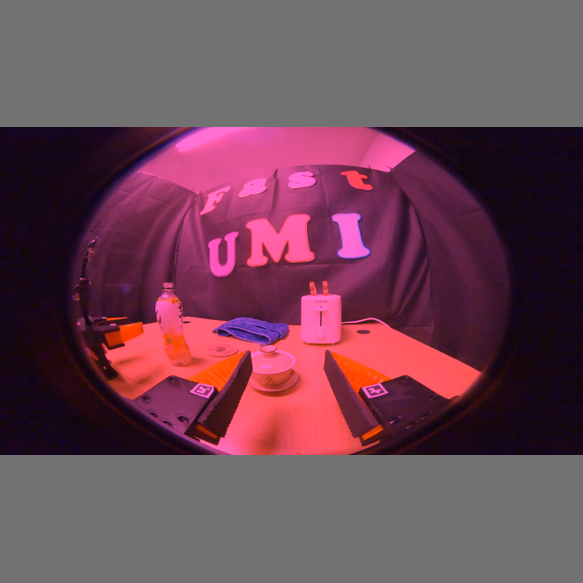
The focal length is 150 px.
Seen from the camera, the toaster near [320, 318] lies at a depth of 45 cm.
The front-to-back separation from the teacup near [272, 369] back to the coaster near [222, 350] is 17 cm.
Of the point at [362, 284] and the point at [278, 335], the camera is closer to the point at [278, 335].
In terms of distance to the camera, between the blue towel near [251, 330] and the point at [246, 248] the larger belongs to the point at [246, 248].
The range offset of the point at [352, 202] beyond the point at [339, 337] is 27 cm.
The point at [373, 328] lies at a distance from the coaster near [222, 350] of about 63 cm.
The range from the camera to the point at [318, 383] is 23 cm.
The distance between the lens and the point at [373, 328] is 60 cm.
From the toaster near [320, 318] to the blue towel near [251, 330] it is 25 cm.
